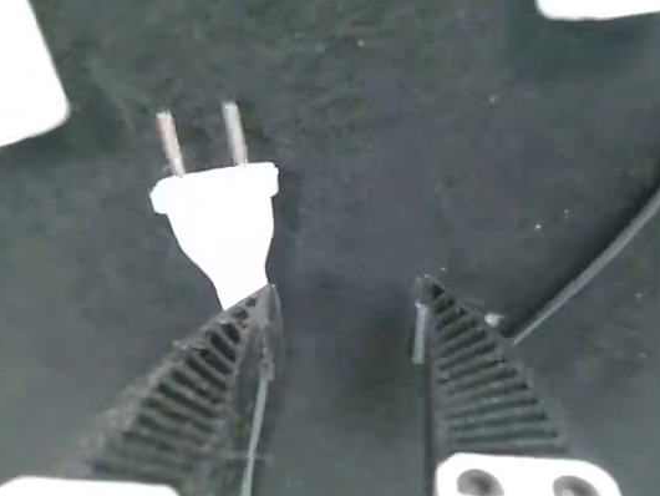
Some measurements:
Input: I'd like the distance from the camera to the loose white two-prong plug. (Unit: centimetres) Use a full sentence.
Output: In this image, the depth of the loose white two-prong plug is roughly 12.3 cm.
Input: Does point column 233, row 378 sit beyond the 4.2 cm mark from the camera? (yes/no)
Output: yes
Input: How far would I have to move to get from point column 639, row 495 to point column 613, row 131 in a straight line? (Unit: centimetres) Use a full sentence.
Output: Taking depth into account, point column 639, row 495 and point column 613, row 131 are 12.3 cm apart.
